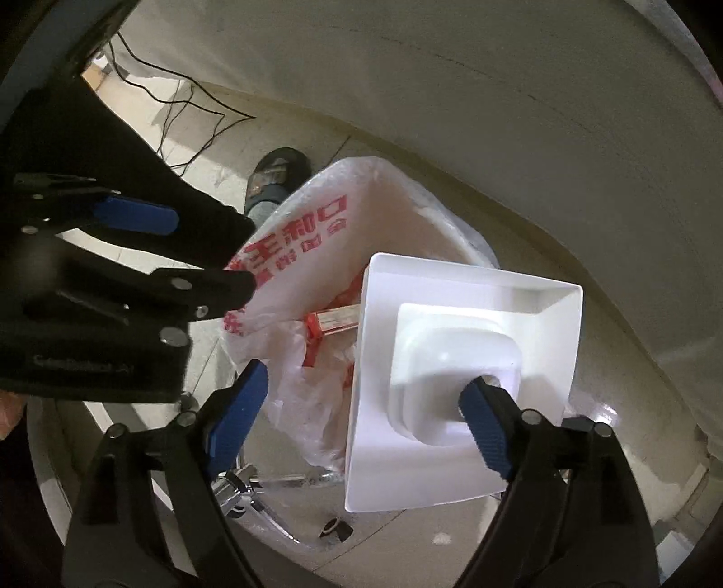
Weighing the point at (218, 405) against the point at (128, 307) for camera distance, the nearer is the point at (128, 307).
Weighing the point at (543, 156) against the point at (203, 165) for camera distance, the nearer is the point at (543, 156).
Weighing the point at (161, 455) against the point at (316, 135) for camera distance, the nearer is the point at (161, 455).
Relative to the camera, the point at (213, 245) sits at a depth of 29.8 cm.
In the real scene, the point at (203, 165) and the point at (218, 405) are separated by 65.6 cm, point to point.
